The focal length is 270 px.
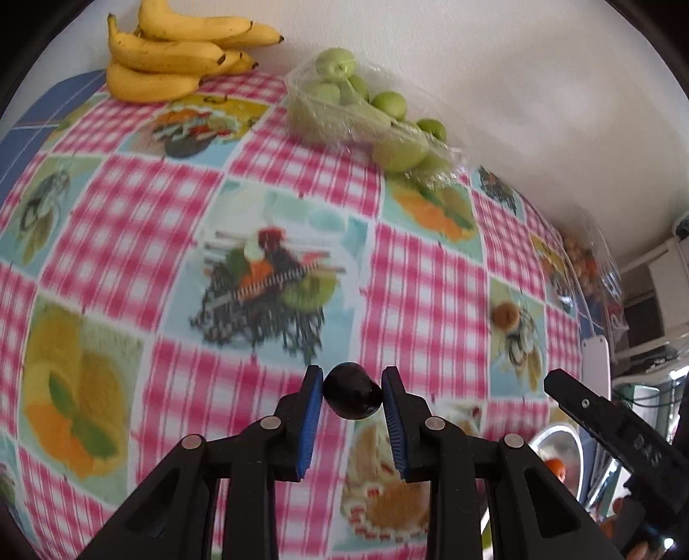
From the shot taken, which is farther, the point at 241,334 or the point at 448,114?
the point at 448,114

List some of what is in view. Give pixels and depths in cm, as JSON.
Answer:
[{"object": "dark cherry", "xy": [352, 396], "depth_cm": 10.8}, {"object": "brown fruit", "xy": [506, 314], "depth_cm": 20.5}]

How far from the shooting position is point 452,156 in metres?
0.192

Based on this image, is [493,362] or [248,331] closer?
[248,331]

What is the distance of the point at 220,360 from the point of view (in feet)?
0.437

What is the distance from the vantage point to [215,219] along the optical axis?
0.154 m

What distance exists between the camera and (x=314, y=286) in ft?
0.548

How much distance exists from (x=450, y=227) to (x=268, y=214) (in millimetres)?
165

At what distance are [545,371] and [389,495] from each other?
228 mm

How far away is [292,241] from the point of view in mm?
171

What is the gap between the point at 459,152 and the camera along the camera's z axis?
198 mm

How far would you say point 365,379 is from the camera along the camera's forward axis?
4.39 inches

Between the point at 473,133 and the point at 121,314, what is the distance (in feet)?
1.394

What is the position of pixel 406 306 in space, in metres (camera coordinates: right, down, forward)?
(0.041, 0.002, 0.188)

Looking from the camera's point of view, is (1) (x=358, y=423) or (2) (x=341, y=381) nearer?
(2) (x=341, y=381)

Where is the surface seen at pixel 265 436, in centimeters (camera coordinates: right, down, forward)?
(-2.4, 3.9, 6.7)

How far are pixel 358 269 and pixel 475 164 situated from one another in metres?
0.283

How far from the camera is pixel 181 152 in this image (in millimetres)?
157
